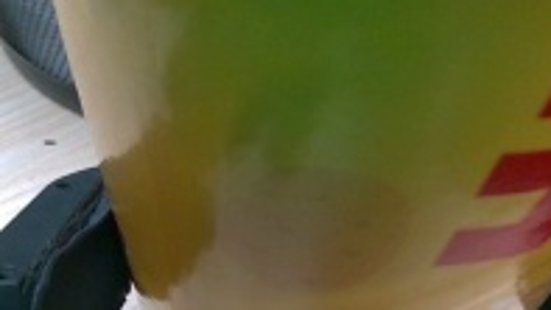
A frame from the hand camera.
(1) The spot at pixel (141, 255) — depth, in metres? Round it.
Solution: 0.07
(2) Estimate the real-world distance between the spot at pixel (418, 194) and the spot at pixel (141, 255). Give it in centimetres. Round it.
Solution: 4
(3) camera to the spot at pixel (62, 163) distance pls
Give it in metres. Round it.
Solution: 0.22
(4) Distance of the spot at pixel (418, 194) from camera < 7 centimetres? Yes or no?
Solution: yes
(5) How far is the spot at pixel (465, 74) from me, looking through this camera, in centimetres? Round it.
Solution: 4
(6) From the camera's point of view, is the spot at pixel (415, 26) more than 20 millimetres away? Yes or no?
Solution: yes
